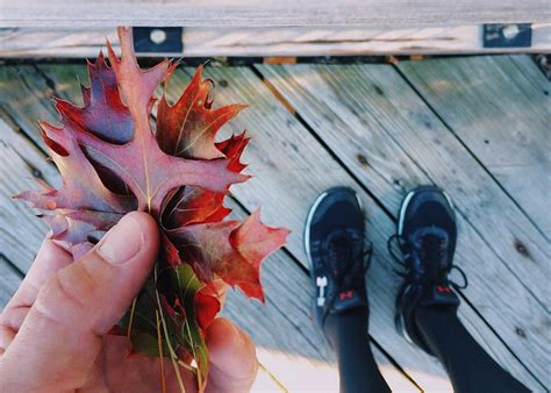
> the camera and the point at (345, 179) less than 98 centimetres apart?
No
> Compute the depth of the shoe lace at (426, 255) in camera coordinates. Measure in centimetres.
I'd estimate 140 centimetres.
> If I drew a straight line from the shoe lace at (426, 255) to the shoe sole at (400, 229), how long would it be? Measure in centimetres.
Straight line: 6 centimetres.
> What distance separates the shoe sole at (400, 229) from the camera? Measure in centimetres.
Roughly 139 centimetres.
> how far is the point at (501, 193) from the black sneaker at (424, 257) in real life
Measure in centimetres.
That's roughly 16 centimetres.
